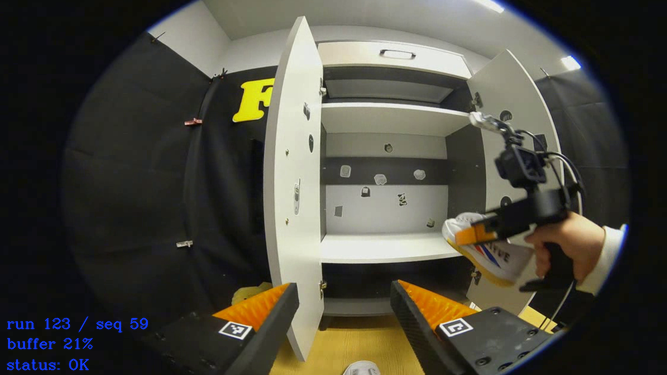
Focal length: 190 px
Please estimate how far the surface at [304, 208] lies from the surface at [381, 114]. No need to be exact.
40 cm
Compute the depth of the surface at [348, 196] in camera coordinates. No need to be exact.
72 cm
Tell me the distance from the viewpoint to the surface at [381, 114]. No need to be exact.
52 cm
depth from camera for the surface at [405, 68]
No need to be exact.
45 cm
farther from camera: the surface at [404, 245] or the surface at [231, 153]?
the surface at [231, 153]
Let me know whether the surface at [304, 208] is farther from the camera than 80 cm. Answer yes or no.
no
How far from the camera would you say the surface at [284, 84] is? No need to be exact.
21 cm
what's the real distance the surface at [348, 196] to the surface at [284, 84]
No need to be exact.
56 cm
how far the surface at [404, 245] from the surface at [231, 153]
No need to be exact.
92 cm
